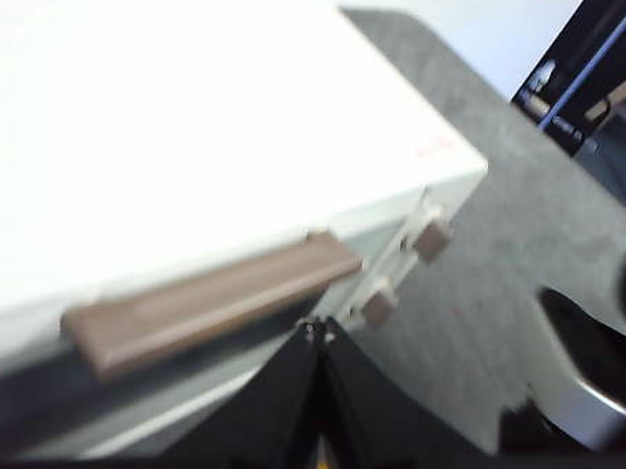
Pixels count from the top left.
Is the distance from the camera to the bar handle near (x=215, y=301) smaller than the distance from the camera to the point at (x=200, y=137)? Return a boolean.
true

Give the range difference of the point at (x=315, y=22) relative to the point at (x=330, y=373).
The gap is 32.8 centimeters.

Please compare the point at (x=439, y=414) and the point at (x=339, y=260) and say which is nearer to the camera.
The point at (x=339, y=260) is nearer the lens.

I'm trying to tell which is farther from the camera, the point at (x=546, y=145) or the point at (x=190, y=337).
Looks like the point at (x=546, y=145).

